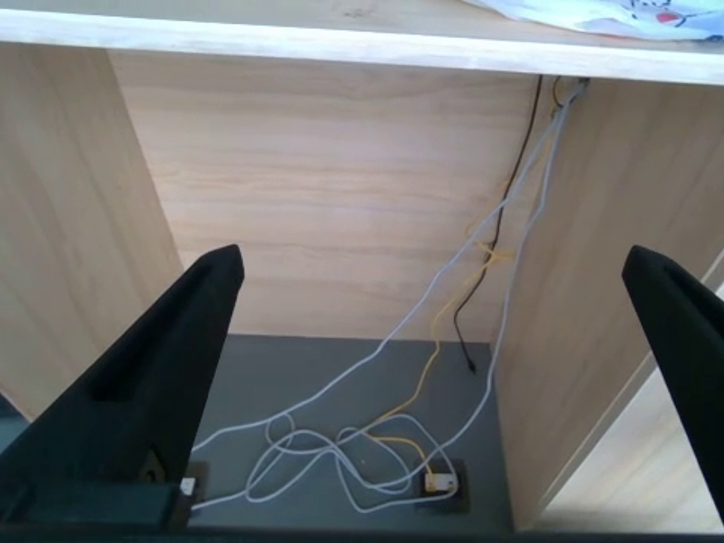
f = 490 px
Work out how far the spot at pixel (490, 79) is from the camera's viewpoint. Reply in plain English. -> I'd say 83.5 centimeters.
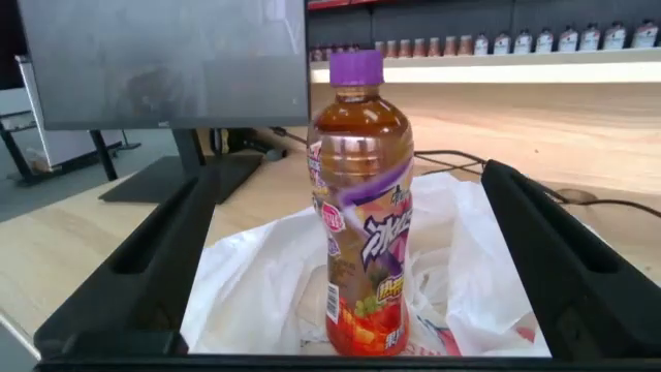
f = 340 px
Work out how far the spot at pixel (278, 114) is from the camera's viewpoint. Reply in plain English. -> I'd say 52.6 centimeters.
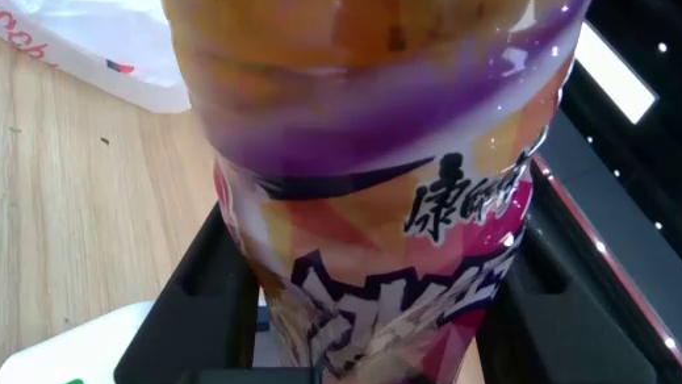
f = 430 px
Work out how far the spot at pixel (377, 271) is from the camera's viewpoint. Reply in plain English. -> I'd say 7.2 centimeters.
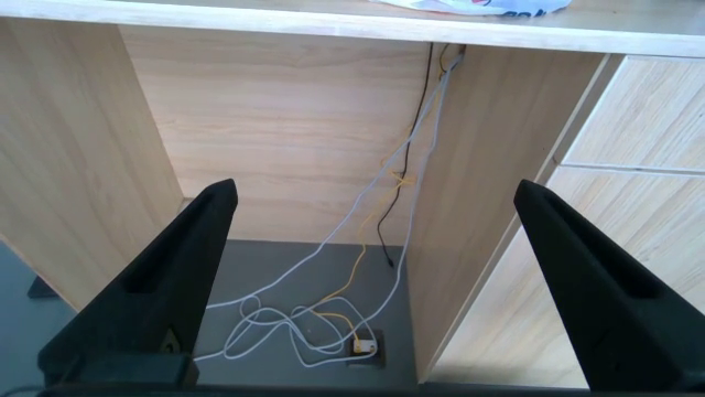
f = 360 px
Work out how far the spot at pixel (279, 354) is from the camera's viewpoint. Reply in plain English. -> I'd say 110.9 centimeters.
